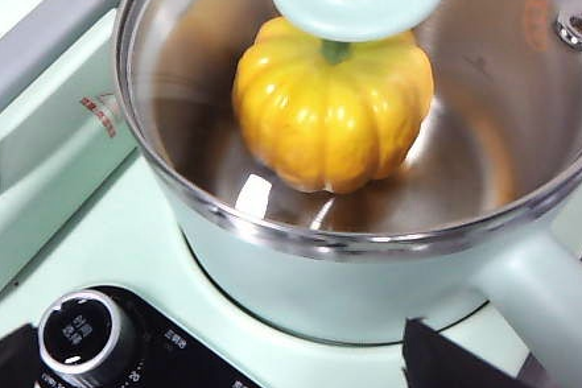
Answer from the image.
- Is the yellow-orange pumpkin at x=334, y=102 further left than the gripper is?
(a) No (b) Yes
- (a) No
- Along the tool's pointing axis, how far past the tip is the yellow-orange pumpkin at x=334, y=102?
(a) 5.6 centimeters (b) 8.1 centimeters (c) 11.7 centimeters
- (c) 11.7 centimeters
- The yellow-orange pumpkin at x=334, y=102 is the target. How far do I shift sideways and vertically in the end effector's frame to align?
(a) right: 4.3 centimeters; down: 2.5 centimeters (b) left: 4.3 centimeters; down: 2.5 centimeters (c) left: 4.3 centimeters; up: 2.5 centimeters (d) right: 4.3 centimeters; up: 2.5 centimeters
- (d) right: 4.3 centimeters; up: 2.5 centimeters
